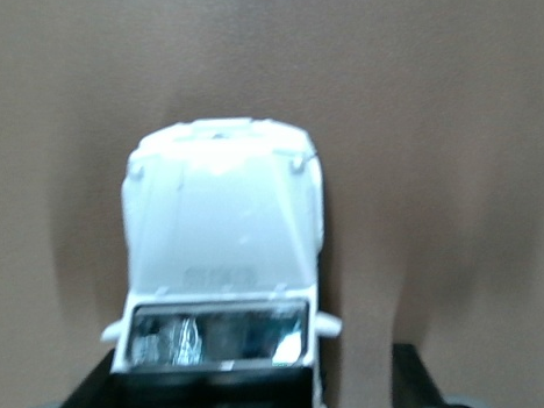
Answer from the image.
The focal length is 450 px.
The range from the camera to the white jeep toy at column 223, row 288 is 123 millimetres.
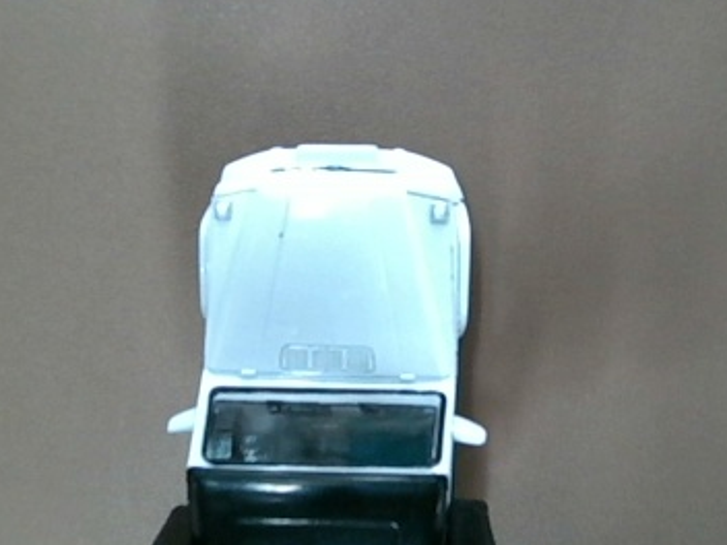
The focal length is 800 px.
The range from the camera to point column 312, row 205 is 144 millimetres.
